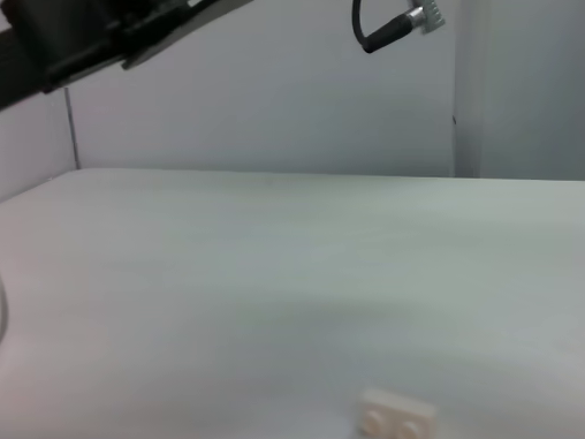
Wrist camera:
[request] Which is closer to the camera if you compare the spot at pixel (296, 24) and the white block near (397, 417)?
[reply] the white block near (397, 417)
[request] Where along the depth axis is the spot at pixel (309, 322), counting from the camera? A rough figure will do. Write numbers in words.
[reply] thirty-nine centimetres
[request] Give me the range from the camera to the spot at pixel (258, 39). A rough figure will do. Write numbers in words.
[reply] sixty-nine centimetres
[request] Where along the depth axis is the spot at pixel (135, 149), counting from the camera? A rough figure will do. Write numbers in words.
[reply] seventy-five centimetres
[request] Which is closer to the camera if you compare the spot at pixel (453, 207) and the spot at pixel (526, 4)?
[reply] the spot at pixel (453, 207)
